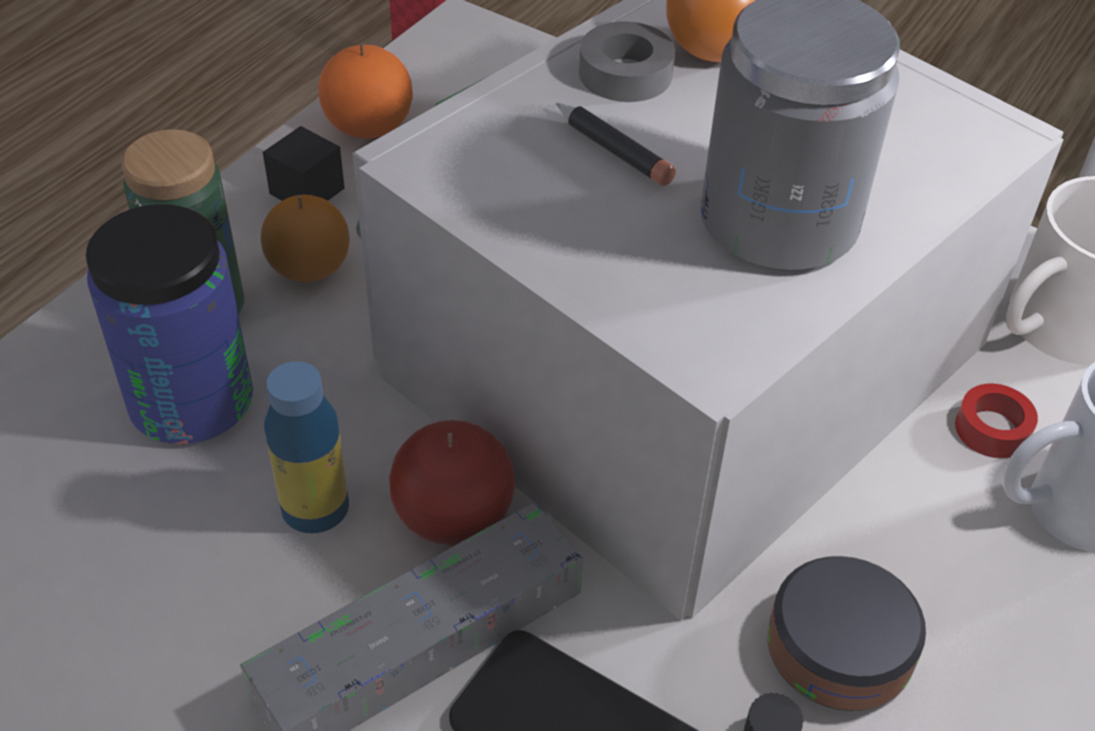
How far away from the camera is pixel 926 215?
0.768 metres

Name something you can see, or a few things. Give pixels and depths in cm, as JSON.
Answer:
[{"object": "jar", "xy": [798, 129], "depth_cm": 65.9}, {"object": "can", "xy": [845, 632], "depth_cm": 75.0}]

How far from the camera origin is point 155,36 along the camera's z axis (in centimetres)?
248.7

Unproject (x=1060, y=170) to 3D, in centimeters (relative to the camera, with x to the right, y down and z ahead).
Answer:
(86.6, -32.9, 228.5)

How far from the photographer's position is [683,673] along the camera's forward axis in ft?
2.525

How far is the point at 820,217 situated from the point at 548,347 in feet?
0.525

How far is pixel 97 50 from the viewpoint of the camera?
2.451m

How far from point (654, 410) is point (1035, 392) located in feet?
1.178

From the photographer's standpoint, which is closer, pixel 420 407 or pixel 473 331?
pixel 473 331

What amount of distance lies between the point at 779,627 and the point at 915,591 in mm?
108

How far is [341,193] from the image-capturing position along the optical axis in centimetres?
104.5

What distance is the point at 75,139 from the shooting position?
2.279 meters

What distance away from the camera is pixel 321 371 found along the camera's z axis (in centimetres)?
91.9

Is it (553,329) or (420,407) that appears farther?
(420,407)

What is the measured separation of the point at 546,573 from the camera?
768 mm

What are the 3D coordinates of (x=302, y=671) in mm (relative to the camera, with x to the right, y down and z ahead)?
(-131, 163, 722)

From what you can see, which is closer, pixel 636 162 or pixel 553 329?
pixel 553 329

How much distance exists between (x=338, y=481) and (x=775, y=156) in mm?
324
